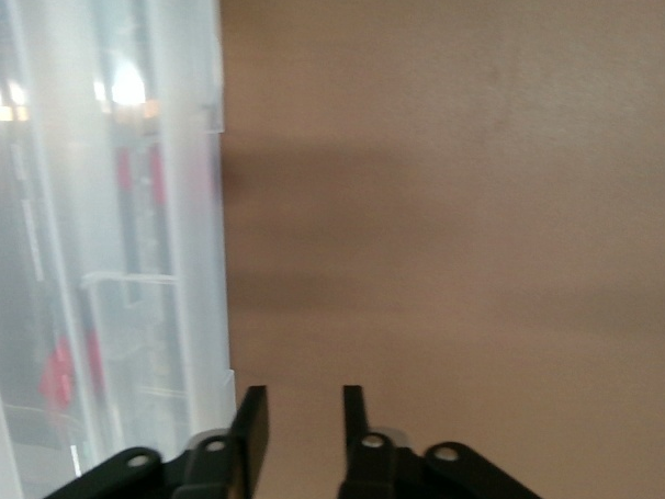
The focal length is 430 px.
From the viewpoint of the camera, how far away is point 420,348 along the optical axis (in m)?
0.322

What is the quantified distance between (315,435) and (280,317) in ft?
0.363

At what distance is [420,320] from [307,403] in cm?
11.8

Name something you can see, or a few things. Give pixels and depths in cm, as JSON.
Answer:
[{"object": "box wall", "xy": [203, 208], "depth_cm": 28.7}]

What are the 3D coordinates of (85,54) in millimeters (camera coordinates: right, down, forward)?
(-149, -118, 255)

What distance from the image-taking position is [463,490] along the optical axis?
0.310ft

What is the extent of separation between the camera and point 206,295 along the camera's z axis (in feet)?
0.983

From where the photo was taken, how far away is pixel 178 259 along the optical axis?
0.877ft

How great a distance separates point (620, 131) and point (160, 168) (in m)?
0.290

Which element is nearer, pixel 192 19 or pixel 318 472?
pixel 192 19

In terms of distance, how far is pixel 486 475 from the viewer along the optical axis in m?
0.099

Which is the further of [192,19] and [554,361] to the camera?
[554,361]

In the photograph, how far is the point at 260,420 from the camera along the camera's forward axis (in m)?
0.147

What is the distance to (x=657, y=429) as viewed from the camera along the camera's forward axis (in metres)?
0.313

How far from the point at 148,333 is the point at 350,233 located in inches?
6.01

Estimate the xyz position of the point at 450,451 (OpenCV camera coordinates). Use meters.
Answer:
(0.030, 0.052, 0.108)

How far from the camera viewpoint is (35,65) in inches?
10.14

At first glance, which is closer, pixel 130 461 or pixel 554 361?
pixel 130 461
